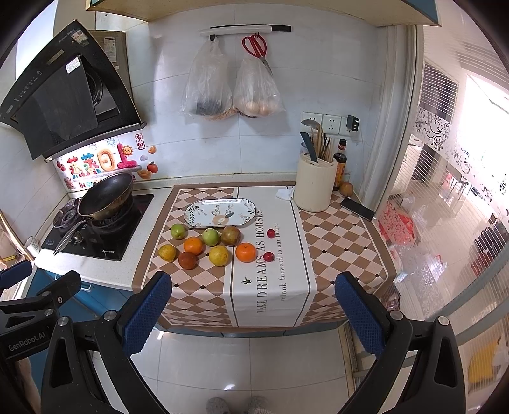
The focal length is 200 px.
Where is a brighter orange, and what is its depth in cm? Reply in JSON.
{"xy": [246, 252], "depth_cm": 59.0}
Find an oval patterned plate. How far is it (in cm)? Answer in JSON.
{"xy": [220, 212], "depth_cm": 77.3}
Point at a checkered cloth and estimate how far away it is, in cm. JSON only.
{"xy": [334, 242], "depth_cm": 65.1}
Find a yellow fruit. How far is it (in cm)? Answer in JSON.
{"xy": [167, 252], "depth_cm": 58.1}
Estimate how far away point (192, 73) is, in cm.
51.5
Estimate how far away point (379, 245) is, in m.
0.627
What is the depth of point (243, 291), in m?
0.529
